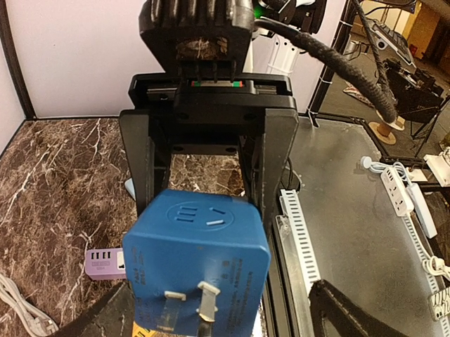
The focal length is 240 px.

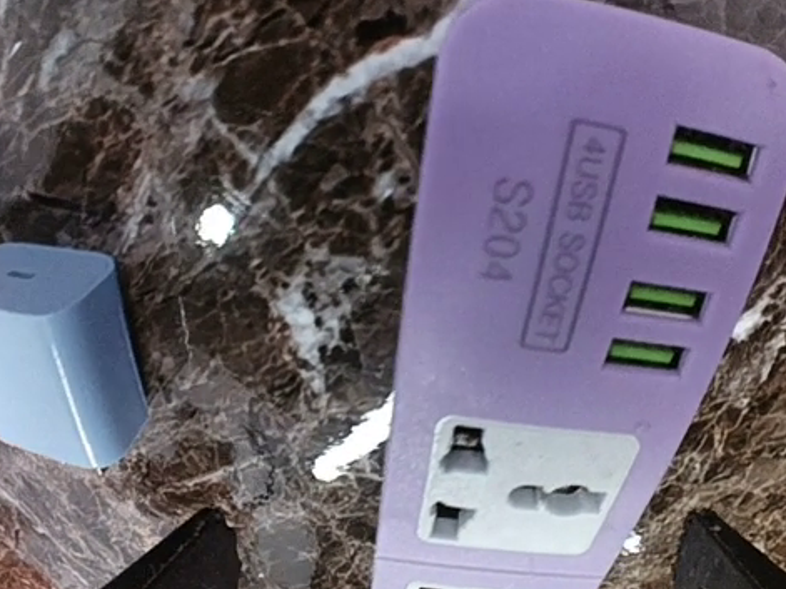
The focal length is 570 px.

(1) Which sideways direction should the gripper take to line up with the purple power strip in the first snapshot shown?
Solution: left
